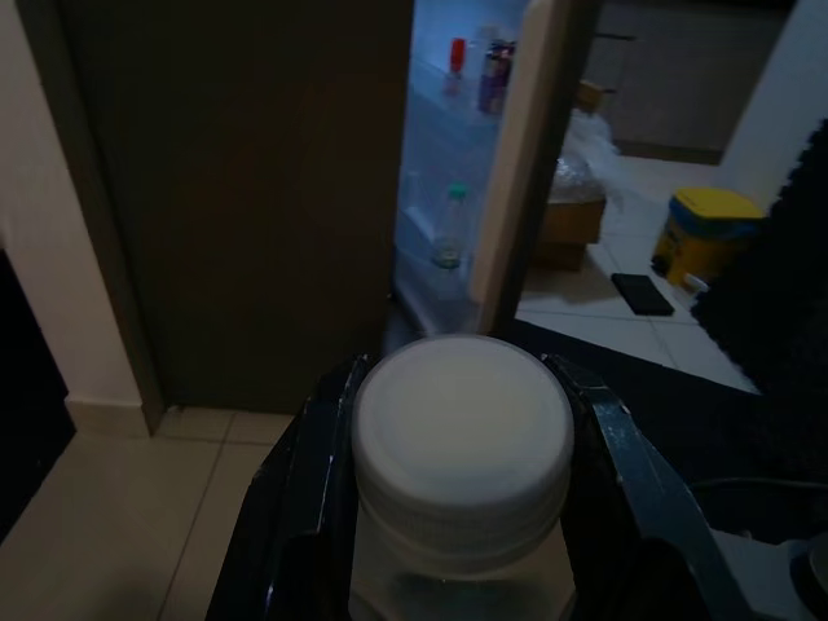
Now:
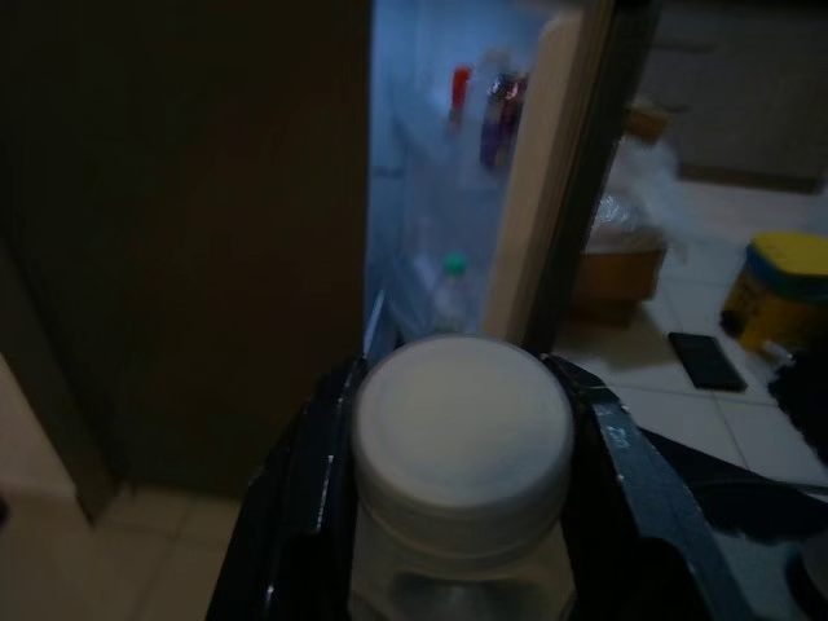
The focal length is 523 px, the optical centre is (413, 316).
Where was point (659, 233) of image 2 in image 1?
[601, 186]
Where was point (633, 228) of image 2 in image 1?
[581, 182]
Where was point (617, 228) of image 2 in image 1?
[568, 182]
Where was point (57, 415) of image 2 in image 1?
[131, 333]
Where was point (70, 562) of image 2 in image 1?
[143, 458]
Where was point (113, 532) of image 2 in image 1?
[174, 436]
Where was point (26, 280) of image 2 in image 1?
[119, 213]
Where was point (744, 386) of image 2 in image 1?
[672, 310]
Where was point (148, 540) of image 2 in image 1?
[205, 440]
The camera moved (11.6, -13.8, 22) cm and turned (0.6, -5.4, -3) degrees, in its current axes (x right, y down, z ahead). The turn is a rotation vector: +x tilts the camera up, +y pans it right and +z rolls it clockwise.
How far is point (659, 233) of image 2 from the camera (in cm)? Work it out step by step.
In image 1: (601, 186)
Lens distortion: small
Corrected for the turn = (601, 186) rotated by (-0.6, 5.4, 3) degrees = (665, 198)
Parallax in y = 198 - 233 = -35 px
Pixels from centre = 198 - 316 = -118 px
Depth = (focal length * move down - pixels from centre * move ahead) / parallax = (523 * (-13.8) - (-118) * 22) / (-35) = (-7217.4 - (-2596)) / (-35) = -4621.4 / (-35) = 132.0 cm
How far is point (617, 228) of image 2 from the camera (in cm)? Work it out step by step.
In image 1: (568, 182)
Lens distortion: small
Corrected for the turn = (568, 182) rotated by (-0.6, 5.4, 3) degrees = (630, 193)
Parallax in y = 193 - 228 = -35 px
Pixels from centre = 193 - 316 = -123 px
Depth = (focal length * move down - pixels from centre * move ahead) / parallax = (523 * (-13.8) - (-123) * 22) / (-35) = (-7217.4 - (-2706)) / (-35) = -4511.4 / (-35) = 128.9 cm
